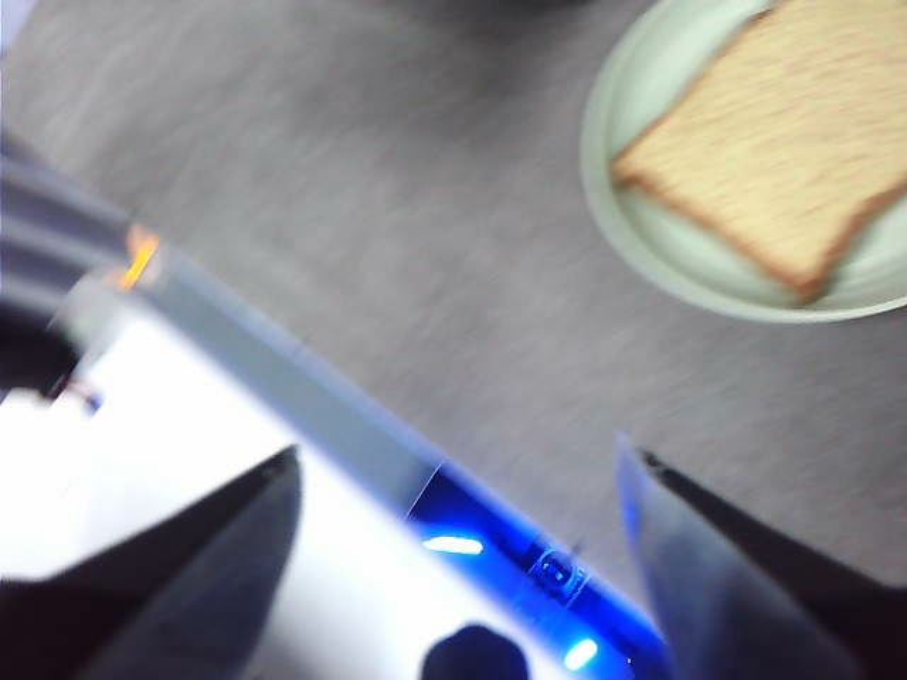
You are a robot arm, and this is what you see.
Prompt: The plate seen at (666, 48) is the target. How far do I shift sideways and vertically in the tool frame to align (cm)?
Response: 11.0 cm right, 9.3 cm up.

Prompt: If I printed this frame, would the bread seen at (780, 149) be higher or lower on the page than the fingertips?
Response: Higher.

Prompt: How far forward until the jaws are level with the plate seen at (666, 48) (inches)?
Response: 10.5 in.

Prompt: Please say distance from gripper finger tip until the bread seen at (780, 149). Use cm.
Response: 25.4 cm.

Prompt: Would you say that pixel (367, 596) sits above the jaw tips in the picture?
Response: No.

